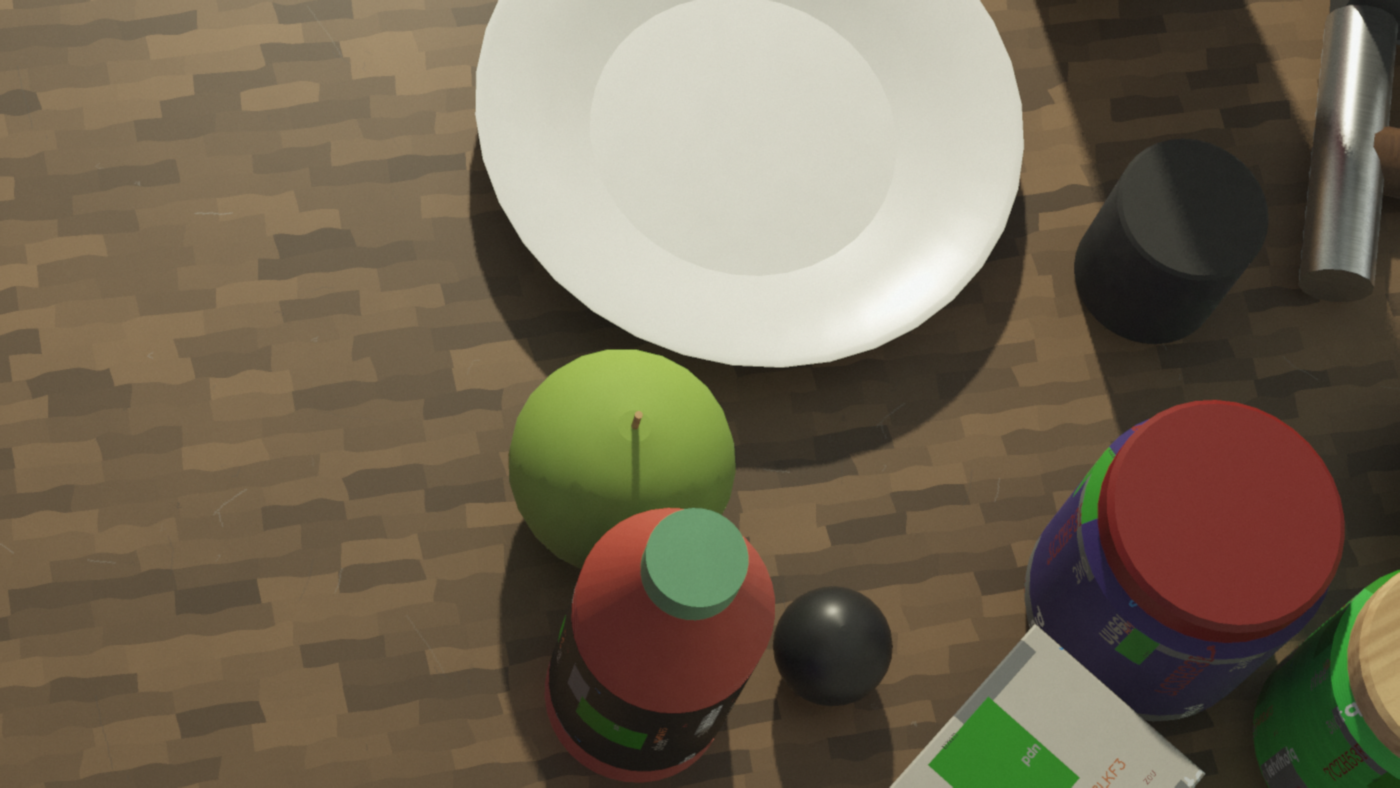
Operator: Less than 200cm between the lens and the hammer near [1350, 155]?
Robot: Yes
Operator: Less than 68cm between the lens and the jar near [1188, 556]?
Robot: No
Operator: Less than 200cm between the lens and the spot at [551, 123]?
Robot: Yes
Operator: Less than 40cm between the lens and the spot at [987, 771]?
Robot: No
Operator: Less than 60cm between the lens and the spot at [1133, 322]?
Robot: No
Operator: Less than 40cm between the lens and the plate near [753, 163]?
Robot: No
Operator: If you measured straight from the plate near [753, 163] to the hammer near [1350, 155] with a ruler, what would you get in centimeters? No need to be exact.
Robot: 22cm
